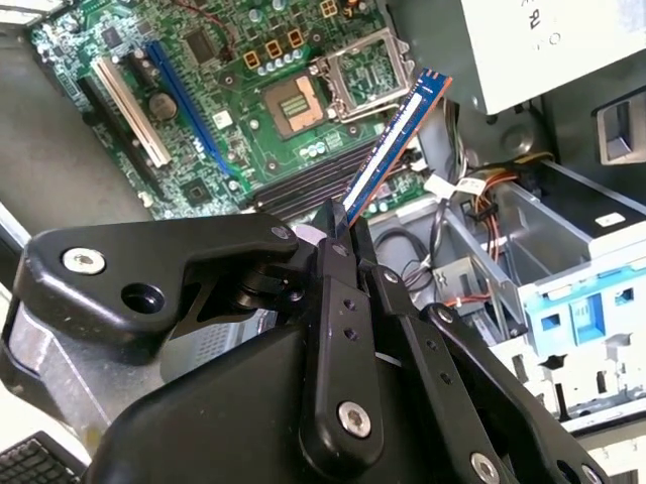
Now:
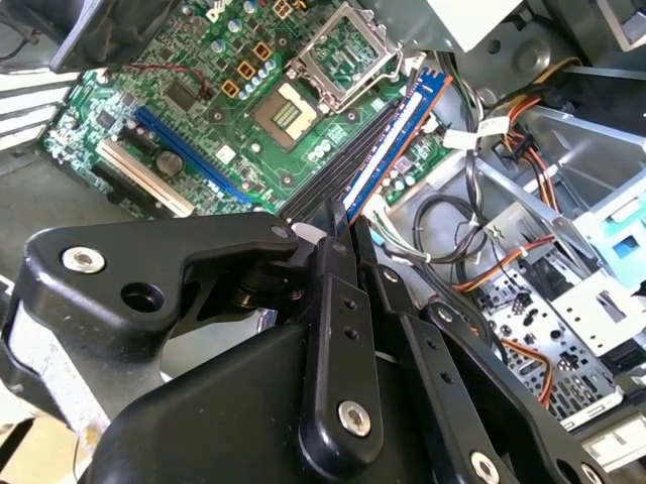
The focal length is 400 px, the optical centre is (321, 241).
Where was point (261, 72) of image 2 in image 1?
[287, 56]
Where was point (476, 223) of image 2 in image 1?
[428, 264]
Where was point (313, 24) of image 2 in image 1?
[350, 34]
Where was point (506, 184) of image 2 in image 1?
[467, 238]
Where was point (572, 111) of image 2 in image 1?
[539, 197]
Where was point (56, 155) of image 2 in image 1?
[41, 51]
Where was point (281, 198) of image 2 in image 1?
[260, 180]
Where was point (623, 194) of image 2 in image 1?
[563, 278]
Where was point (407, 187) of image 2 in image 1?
[378, 211]
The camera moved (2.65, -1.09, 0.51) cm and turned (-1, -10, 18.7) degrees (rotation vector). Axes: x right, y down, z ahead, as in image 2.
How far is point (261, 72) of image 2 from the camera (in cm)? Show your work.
Match in image 1: (287, 56)
Lens distortion: small
Without the rotation = (287, 56) rotated by (1, 10, -18.7) degrees = (297, 59)
Shift in x = 297 - 261 = 36 px
Pixels from centre = 297 - 321 = -24 px
Depth = (focal length * move right - pixels from centre * move ahead) / shift = (400 * 2.65 - (-24) * 0.51) / 36 = (1060 - (-12.24)) / 36 = 1072.24 / 36 = 29.8 cm
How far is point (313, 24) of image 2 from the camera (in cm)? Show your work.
Match in image 1: (350, 34)
Lens distortion: small
Without the rotation = (350, 34) rotated by (1, 10, -18.7) degrees = (349, 13)
Shift in x = 349 - 313 = 36 px
Pixels from centre = 349 - 321 = 28 px
Depth = (focal length * move right - pixels from centre * move ahead) / shift = (400 * 2.65 - 28 * 0.51) / 36 = (1060 - 14.28) / 36 = 1045.72 / 36 = 29.0 cm
